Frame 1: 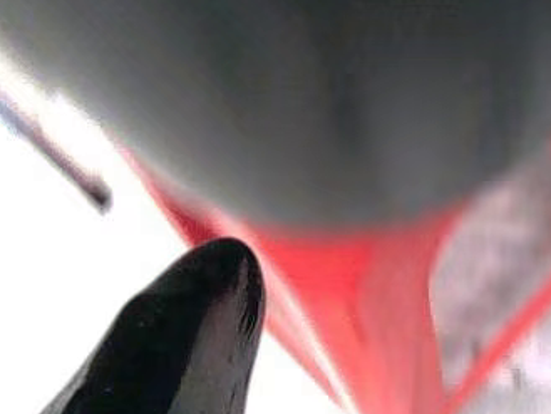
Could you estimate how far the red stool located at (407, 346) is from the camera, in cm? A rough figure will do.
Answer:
38 cm
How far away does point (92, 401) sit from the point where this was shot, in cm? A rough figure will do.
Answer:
6 cm
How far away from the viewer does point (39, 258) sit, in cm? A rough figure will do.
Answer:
89 cm
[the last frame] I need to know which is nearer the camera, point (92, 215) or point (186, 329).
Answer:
point (186, 329)
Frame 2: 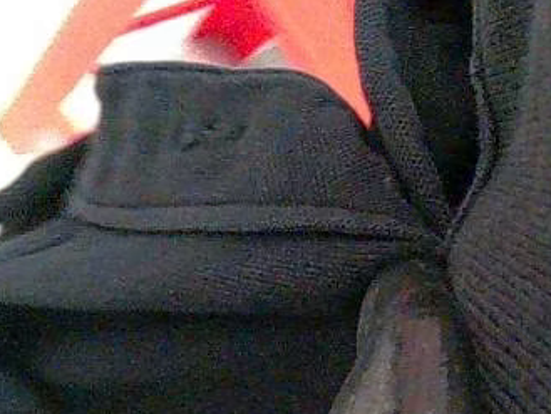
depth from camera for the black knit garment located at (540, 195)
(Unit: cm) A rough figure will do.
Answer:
6 cm
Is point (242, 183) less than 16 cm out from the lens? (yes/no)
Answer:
yes
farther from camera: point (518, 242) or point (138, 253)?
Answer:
point (138, 253)
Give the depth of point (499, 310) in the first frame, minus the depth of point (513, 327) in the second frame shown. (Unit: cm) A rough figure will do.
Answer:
62 cm
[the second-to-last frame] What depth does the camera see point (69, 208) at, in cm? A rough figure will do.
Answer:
91 cm
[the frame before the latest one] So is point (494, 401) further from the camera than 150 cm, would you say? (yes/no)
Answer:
no
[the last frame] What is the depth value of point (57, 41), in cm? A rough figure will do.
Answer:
62 cm
